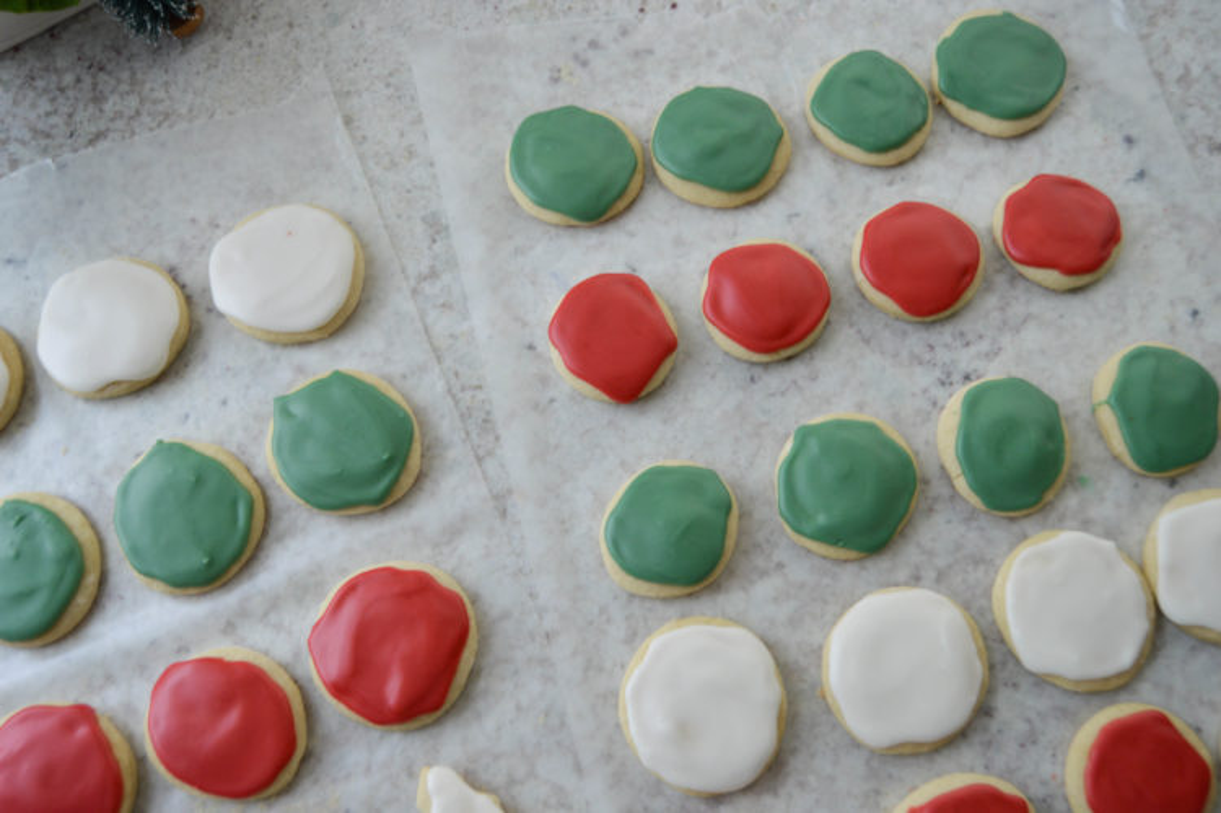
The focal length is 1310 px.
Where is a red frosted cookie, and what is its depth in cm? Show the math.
Location: (394, 646)
Opposite edges: (339, 709), (453, 580)
Span in pixels = √((453 − 339)² + (709 − 580)²) = 172 px
Actual span ≈ 6.1 cm
Distance from the camera = focal length × actual span ÷ span in pixels = 1310 × 6.1 ÷ 172 = 46.5 cm
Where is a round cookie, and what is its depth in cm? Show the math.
Location: (704, 706)
Opposite edges: (684, 618), (723, 792)
Span in pixels = √((723 − 684)² + (792 − 618)²) = 178 px
Actual span ≈ 6.2 cm
Distance from the camera = focal length × actual span ÷ span in pixels = 1310 × 6.2 ÷ 178 = 45.6 cm
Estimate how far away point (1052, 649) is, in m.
0.46
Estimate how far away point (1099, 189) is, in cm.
50.0
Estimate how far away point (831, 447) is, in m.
0.47
